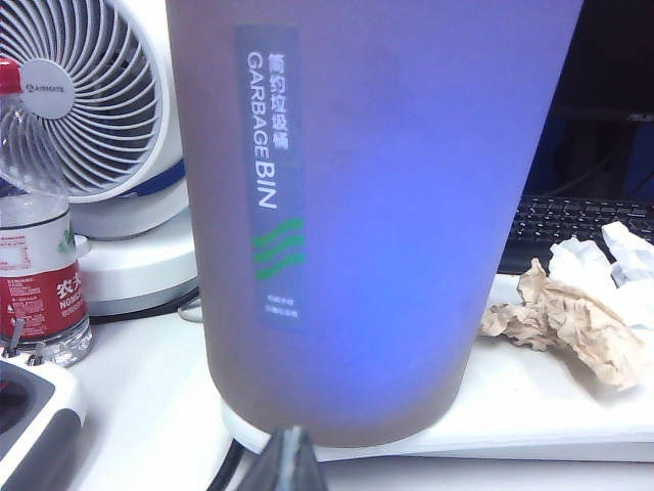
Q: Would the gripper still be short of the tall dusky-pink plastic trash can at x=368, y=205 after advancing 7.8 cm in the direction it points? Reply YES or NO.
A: YES.
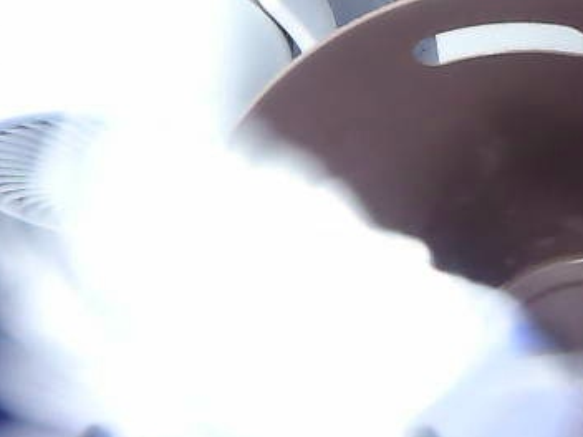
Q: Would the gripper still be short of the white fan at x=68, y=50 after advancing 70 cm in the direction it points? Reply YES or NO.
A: NO.
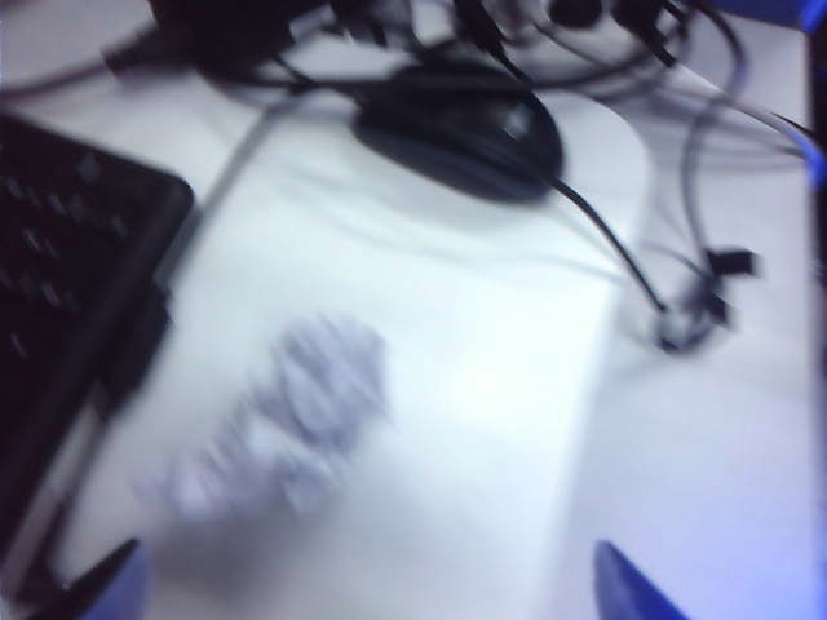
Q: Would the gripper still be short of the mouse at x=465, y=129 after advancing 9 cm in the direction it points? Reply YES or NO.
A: YES.
